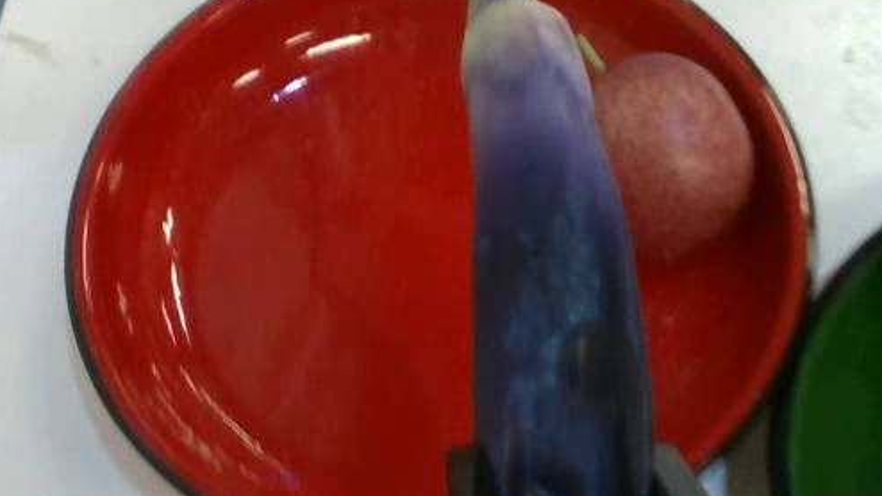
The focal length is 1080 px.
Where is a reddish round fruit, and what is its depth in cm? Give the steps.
Position in the image: (673, 131)
Edge pixels: (650, 54), (706, 239)
Span in pixels = sqrt((706 - 650)^2 + (239 - 54)^2) = 193 px
Physical span ≈ 6.1 cm
Distance from the camera = focal length * physical span / span in pixels = 1080 * 6.1 / 193 = 34.1 cm
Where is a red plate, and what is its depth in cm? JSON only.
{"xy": [268, 229], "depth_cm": 39.5}
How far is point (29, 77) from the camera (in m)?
0.433
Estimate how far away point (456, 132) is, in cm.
40.4
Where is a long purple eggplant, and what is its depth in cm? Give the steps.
Position in the image: (563, 386)
Edge pixels: (475, 311), (639, 299)
Span in pixels = sqrt((639 - 475)^2 + (311 - 299)^2) = 164 px
Physical span ≈ 2.5 cm
Distance from the camera = focal length * physical span / span in pixels = 1080 * 2.5 / 164 = 16.5 cm
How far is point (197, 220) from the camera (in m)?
0.397
